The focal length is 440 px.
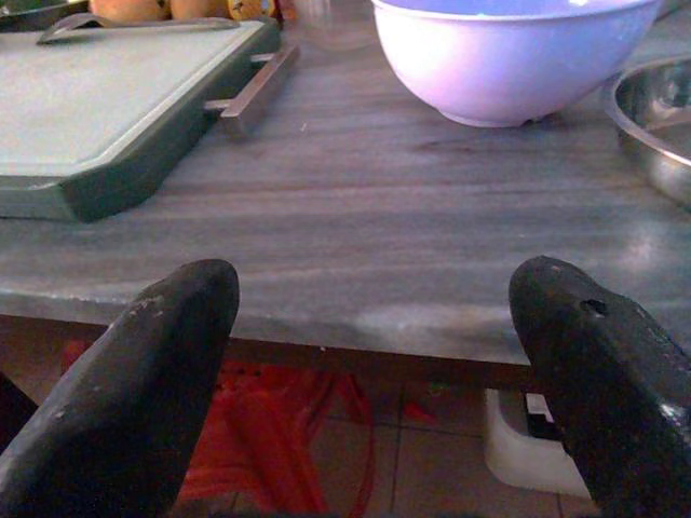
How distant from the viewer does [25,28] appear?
481 mm

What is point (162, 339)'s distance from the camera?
0.066 metres

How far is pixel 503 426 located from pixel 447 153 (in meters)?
0.563

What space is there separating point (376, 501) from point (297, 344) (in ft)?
2.391

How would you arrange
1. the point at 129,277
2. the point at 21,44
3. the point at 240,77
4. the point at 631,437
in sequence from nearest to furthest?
the point at 631,437, the point at 129,277, the point at 240,77, the point at 21,44

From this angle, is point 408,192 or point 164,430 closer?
point 164,430

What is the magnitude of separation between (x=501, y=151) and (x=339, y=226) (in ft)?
0.312

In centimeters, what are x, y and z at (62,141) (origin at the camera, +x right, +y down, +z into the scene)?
(-14.9, -6.0, 22.5)

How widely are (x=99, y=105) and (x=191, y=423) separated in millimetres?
253

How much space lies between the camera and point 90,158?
8.15 inches

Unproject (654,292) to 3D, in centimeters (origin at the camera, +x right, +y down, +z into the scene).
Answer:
(10.1, 1.2, 14.5)

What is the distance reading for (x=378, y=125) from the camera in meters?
0.254

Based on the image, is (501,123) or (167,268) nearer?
(167,268)

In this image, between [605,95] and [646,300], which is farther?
[605,95]

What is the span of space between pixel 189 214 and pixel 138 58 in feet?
0.682

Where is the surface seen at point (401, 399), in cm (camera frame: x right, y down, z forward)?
(10.1, 28.6, 88.2)

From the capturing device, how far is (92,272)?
17.5 centimetres

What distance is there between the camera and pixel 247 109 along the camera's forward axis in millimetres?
258

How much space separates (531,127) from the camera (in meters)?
0.233

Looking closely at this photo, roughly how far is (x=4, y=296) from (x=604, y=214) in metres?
0.244

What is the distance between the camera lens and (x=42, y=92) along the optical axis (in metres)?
0.291

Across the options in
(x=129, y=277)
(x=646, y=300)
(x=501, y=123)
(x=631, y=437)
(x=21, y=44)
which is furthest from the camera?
(x=21, y=44)

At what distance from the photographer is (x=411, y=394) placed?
2.913 feet
